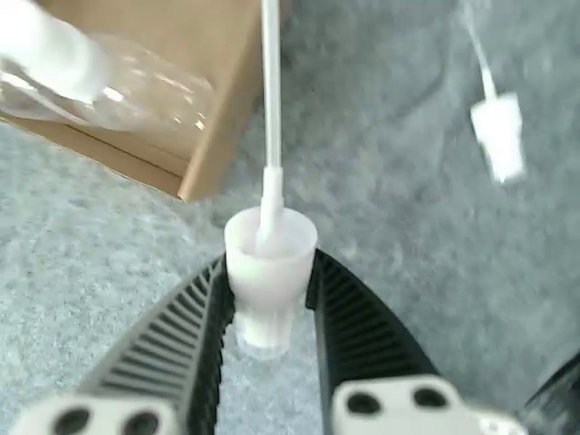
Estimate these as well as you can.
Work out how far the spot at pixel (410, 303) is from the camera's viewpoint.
0.254 m
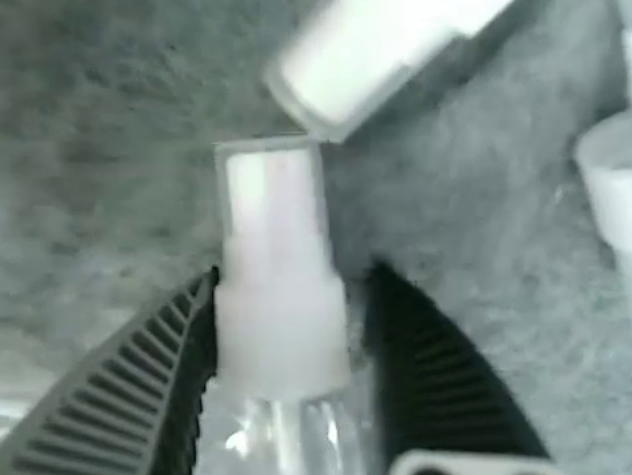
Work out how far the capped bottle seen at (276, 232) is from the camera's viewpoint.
0.106 m
